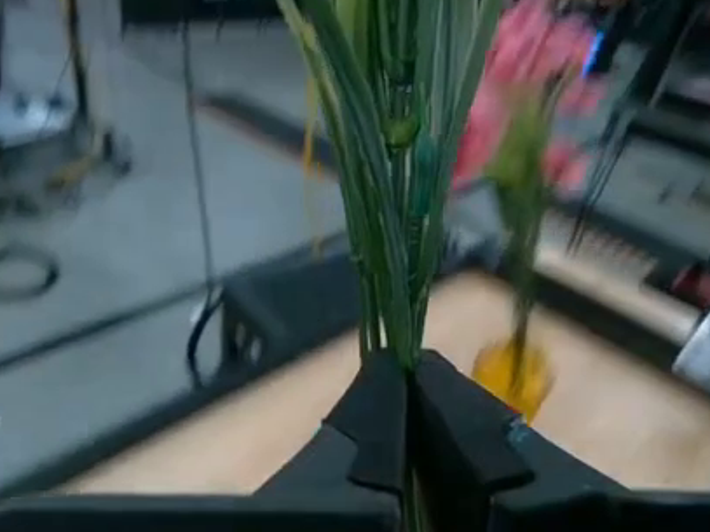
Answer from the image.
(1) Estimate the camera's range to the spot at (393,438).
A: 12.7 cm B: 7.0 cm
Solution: B
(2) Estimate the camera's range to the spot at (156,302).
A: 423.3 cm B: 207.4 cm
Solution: B
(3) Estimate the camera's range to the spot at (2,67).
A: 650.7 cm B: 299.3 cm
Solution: B
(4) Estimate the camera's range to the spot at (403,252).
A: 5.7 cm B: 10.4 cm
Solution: B
